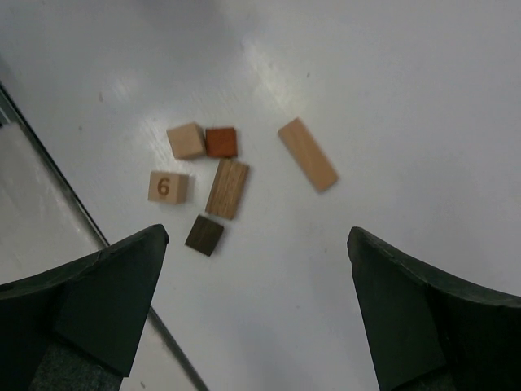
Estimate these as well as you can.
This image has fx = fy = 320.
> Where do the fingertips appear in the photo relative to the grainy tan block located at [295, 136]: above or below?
Below.
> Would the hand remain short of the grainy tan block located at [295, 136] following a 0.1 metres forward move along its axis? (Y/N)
Y.
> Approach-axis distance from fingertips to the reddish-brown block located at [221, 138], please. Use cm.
16.9 centimetres.
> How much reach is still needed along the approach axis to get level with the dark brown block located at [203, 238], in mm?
93 millimetres.
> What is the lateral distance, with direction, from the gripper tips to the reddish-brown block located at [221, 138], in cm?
Left: 4.2 centimetres.
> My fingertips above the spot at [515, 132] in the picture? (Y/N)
N.
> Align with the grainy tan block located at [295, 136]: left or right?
Right.
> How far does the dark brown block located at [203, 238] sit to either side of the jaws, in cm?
Left: 6.0 centimetres.
